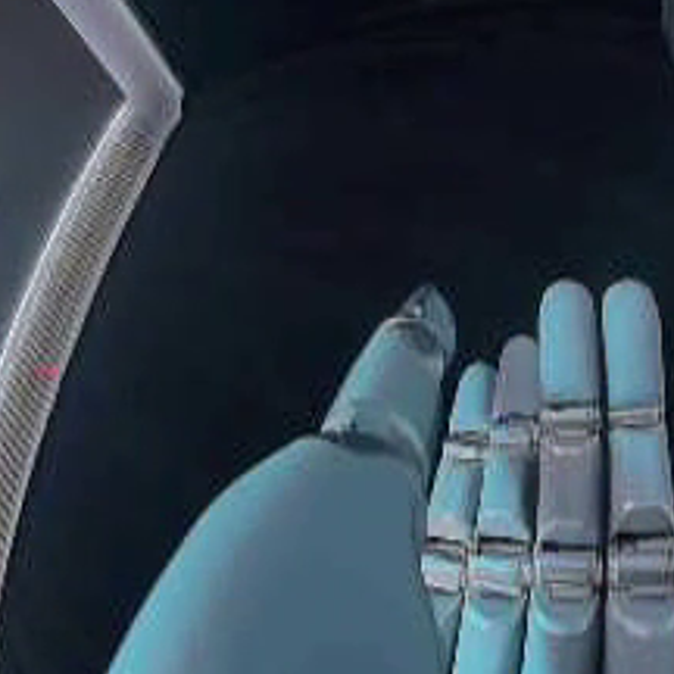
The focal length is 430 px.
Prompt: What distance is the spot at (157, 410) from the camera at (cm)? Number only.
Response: 97.4

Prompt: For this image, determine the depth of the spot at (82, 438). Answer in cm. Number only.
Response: 111.6

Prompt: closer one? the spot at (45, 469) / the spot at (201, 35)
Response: spot at (45, 469)

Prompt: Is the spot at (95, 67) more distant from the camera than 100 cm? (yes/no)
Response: Yes

